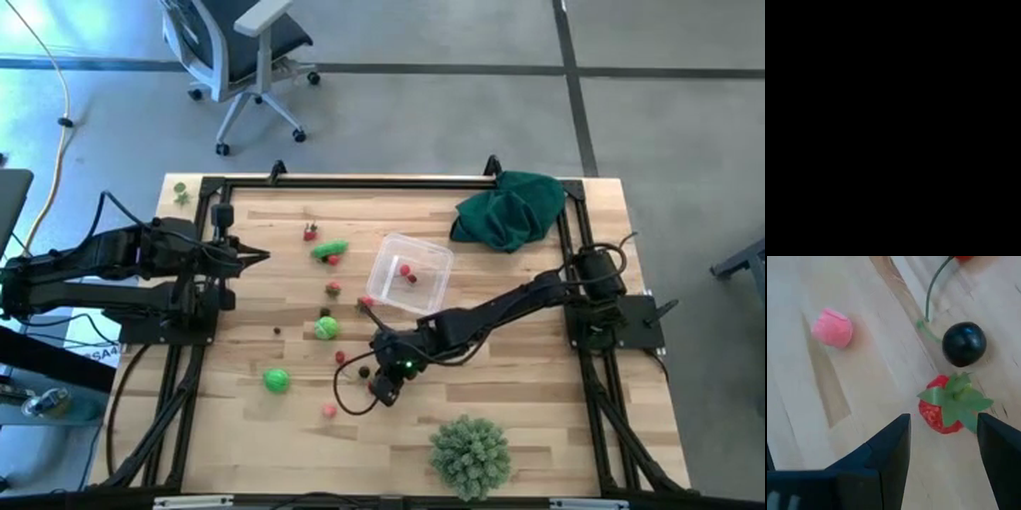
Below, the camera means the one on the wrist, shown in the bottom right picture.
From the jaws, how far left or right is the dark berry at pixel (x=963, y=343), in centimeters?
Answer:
1 centimetre to the right
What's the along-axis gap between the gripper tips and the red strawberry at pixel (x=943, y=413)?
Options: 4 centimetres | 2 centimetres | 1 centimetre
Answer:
1 centimetre
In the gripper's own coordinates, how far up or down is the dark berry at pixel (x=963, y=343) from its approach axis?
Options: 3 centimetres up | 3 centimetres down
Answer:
3 centimetres up
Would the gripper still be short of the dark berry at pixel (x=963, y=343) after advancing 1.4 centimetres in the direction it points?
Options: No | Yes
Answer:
Yes
